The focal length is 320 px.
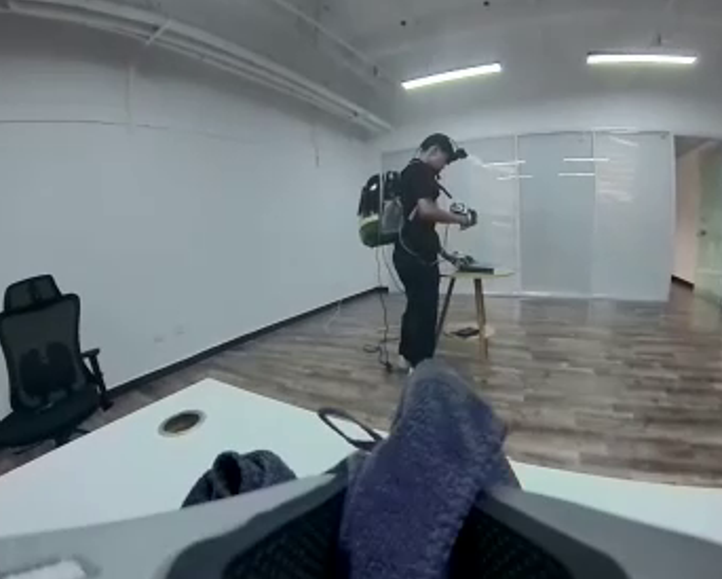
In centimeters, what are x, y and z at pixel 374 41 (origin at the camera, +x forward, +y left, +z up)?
(362.9, -10.2, 318.2)

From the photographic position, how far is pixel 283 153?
362.6 centimetres

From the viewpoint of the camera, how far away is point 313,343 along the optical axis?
299.0 cm

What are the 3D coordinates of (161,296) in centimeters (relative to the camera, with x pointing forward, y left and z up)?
(250.3, 167.1, -3.1)

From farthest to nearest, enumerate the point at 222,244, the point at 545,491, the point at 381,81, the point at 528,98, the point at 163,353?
the point at 381,81, the point at 528,98, the point at 222,244, the point at 163,353, the point at 545,491

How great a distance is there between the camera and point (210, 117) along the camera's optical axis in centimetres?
281.4

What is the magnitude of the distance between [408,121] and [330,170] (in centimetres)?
143.5

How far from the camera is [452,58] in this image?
3787 mm

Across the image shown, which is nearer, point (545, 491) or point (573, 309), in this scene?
point (545, 491)

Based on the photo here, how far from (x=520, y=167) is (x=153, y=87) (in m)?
4.17

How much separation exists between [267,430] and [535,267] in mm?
4412

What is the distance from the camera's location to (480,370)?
6.707ft

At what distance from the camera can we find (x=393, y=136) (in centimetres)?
469.9

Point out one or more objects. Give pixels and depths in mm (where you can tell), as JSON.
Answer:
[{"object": "little ring", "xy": [182, 419]}, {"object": "cloth", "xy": [402, 575], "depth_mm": 63}]

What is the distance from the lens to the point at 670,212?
2.99 metres

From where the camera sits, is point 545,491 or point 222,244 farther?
point 222,244

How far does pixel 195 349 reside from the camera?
2.74 meters

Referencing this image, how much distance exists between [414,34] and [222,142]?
2590mm
